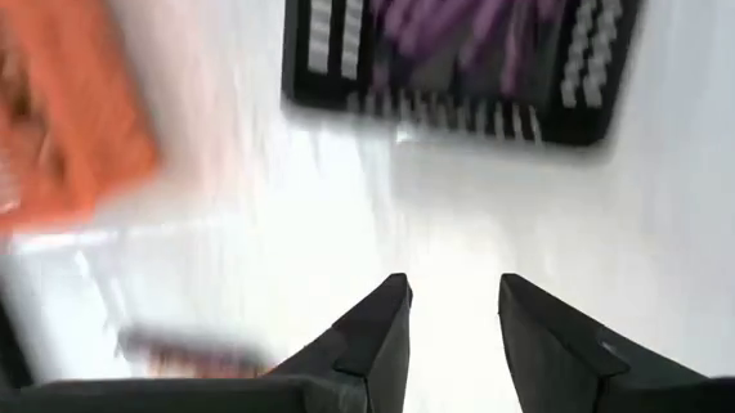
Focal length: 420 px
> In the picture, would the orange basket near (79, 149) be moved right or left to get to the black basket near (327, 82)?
right
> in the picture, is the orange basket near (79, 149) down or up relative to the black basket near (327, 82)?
down
